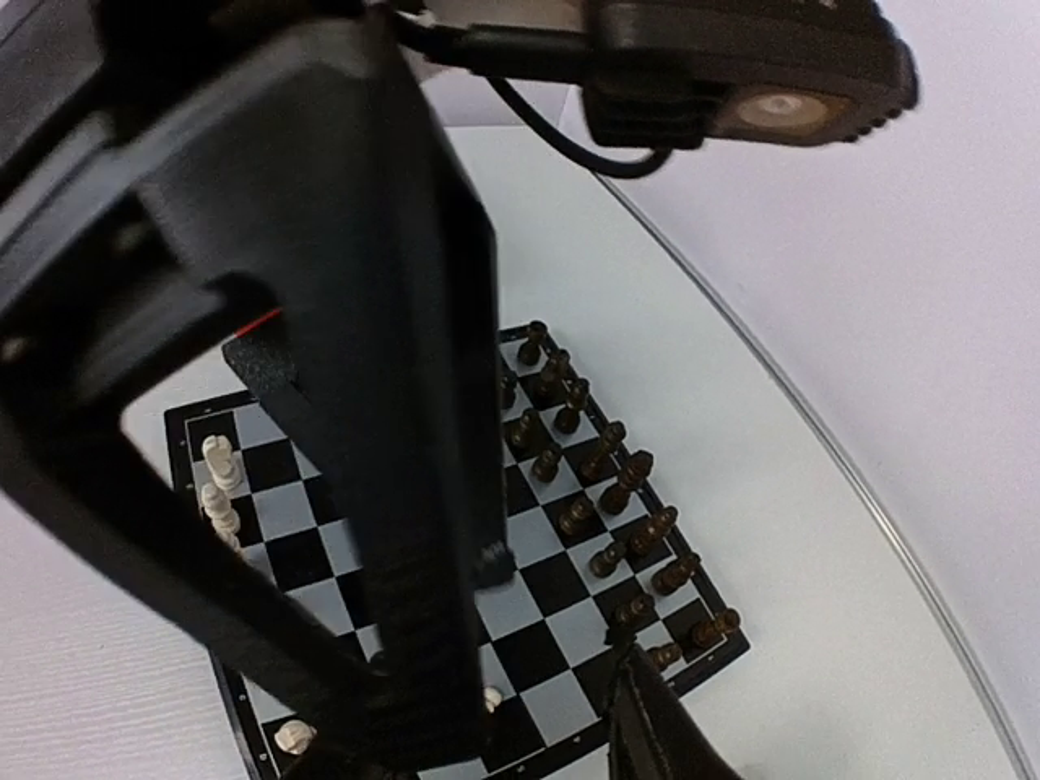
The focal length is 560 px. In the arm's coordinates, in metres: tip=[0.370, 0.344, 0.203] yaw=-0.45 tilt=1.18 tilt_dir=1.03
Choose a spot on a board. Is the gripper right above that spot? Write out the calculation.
Board: at (546, 658)
Going straight down, the gripper lands at: (423, 747)
Offset right in the image ≈ 0.062 m
Offset up in the image ≈ 0.048 m
Image right, in the arm's axes = (cos(yaw), sin(yaw)) = (cos(-0.45), sin(-0.45)) = (0.900, -0.435)
Image up, in the arm's axes = (-sin(yaw), cos(yaw)) = (0.435, 0.900)
Move = offset right × image right + offset up × image up = 0.062 × (0.900, -0.435) + 0.048 × (0.435, 0.900) = (0.077, 0.016) m
Target = tip + move = (0.370, 0.344) + (0.077, 0.016) = (0.447, 0.360) m
Length of the move = √(0.077² + 0.016²) = 0.079 m
Lined up (within 0.02 m)? 0.079 ≥ 0.02, so no
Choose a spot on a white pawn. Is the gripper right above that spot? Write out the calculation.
White pawn: at (218, 450)
Going straight down, the gripper lands at: (423, 747)
Offset right in the image ≈ -0.124 m
Offset up in the image ≈ 0.135 m
Image right, in the arm's axes = (cos(yaw), sin(yaw)) = (cos(-0.45), sin(-0.45)) = (0.900, -0.435)
Image up, in the arm's axes = (-sin(yaw), cos(yaw)) = (0.435, 0.900)
Move = offset right × image right + offset up × image up = -0.124 × (0.900, -0.435) + 0.135 × (0.435, 0.900) = (-0.053, 0.175) m
Target = tip + move = (0.370, 0.344) + (-0.053, 0.175) = (0.317, 0.519) m
Length of the move = √((-0.053)² + 0.175²) = 0.183 m
Lined up (within 0.02 m)? 0.183 ≥ 0.02, so no
